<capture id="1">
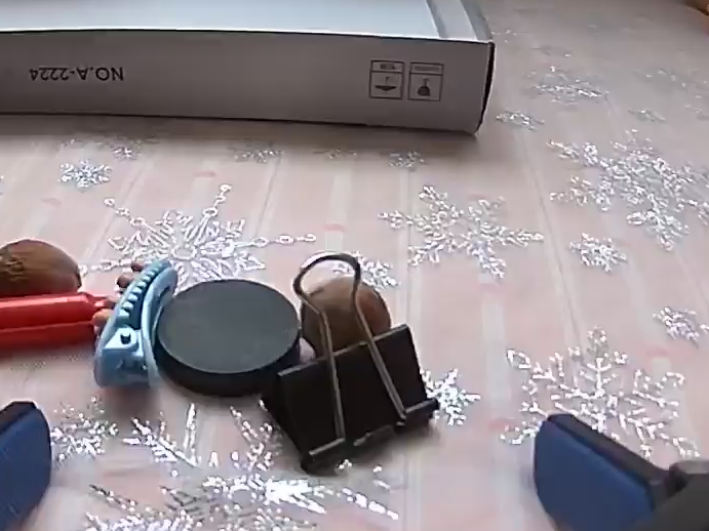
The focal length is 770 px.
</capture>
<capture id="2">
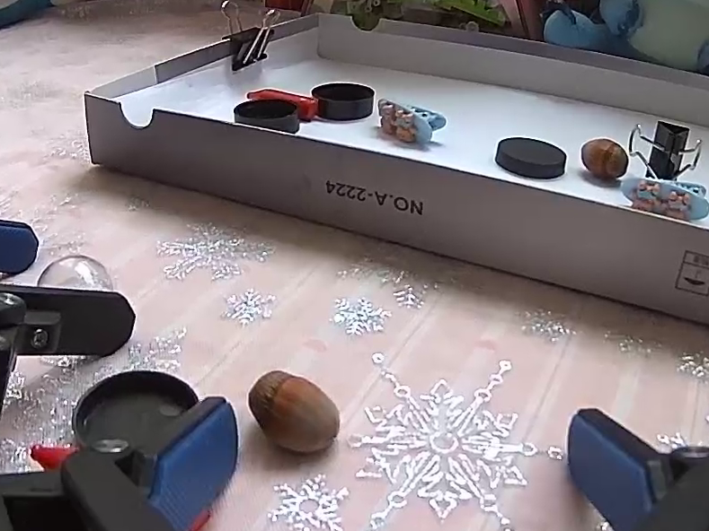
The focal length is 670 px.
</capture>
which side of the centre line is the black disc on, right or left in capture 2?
right

